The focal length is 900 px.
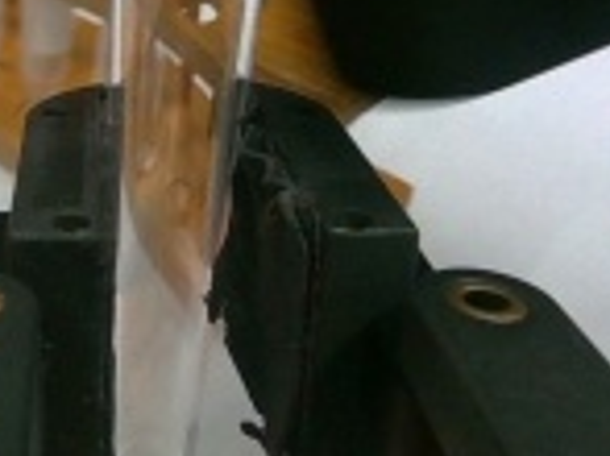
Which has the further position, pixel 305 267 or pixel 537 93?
pixel 537 93

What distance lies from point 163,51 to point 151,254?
24mm

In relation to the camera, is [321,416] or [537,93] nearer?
[321,416]

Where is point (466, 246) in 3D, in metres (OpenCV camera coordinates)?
(0.046, 0.005, 0.291)

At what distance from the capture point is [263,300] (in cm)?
8.7

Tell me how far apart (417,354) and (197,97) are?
2.7cm

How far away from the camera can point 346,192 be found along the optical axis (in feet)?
0.274

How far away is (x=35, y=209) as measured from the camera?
0.078 meters

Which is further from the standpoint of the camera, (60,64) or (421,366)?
(60,64)

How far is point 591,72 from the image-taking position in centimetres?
36.3

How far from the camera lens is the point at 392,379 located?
0.270 ft

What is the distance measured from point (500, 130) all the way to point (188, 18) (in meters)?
0.273

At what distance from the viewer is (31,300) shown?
0.226 feet

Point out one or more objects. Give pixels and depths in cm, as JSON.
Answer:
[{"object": "blue-capped test tube", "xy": [172, 97], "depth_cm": 7.5}]

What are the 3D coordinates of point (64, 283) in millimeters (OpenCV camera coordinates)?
(-20, 5, 76)

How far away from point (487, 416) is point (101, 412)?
0.035 meters

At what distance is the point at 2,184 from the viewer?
27.8 cm

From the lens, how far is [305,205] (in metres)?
0.081
